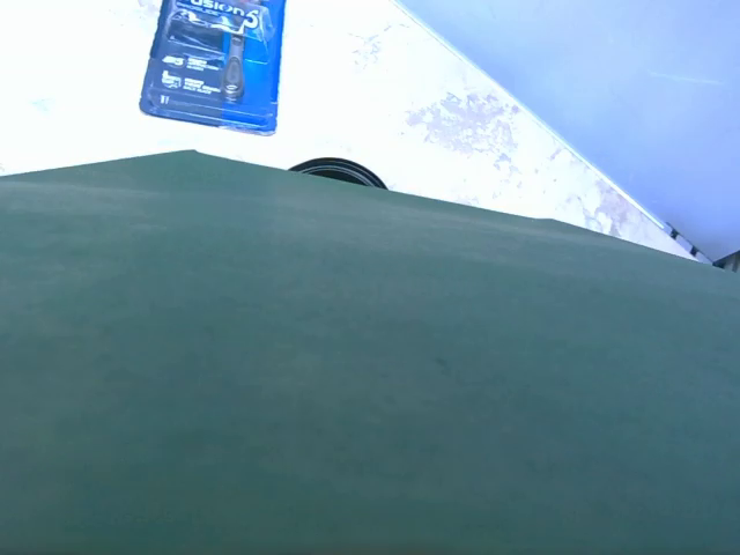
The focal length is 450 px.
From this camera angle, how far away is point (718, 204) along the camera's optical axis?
1.574 ft

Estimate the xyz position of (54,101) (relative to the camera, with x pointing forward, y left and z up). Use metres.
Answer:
(0.325, 0.235, 0.131)

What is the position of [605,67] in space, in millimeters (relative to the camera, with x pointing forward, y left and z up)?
(444, -227, 212)

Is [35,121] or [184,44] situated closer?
[35,121]

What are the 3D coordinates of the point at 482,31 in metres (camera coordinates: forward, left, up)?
(0.487, -0.115, 0.271)

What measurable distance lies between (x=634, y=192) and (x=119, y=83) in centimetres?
51.9

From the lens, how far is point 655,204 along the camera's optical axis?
19.85 inches

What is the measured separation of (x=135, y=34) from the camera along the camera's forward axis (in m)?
0.368

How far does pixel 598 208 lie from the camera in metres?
0.459

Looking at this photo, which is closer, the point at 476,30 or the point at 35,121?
the point at 35,121

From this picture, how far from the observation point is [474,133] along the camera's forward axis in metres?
0.444

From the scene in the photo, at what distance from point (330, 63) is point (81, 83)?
206mm

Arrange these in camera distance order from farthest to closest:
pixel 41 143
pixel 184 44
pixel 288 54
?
pixel 288 54 → pixel 184 44 → pixel 41 143

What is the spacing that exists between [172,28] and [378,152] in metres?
0.201

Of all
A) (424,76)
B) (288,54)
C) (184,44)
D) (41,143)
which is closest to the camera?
(41,143)

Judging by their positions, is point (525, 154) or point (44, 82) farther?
point (525, 154)

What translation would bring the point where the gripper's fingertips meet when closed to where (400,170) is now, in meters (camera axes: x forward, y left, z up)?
(0.250, -0.029, 0.122)

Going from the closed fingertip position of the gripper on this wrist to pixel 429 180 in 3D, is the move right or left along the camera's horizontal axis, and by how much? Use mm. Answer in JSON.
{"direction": "right", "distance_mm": 55}

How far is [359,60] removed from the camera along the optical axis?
1.421 feet

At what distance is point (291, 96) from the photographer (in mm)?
392

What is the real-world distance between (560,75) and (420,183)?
213 millimetres

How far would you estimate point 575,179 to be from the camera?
464 mm

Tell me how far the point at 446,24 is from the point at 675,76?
23.7cm

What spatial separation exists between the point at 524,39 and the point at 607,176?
17.4 cm

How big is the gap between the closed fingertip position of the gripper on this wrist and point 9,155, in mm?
305

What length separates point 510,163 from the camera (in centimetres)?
44.3
